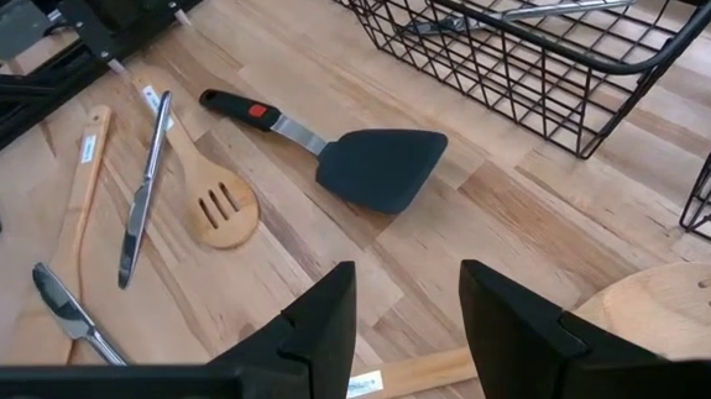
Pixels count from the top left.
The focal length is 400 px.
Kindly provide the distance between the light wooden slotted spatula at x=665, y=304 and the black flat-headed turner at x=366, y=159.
Approx. 22.9 cm.
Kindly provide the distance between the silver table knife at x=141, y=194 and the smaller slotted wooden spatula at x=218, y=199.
Approx. 9.3 cm.
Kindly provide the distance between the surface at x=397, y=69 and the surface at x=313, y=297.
Approx. 35.8 cm.
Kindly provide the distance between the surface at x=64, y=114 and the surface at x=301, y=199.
Approx. 37.3 cm.
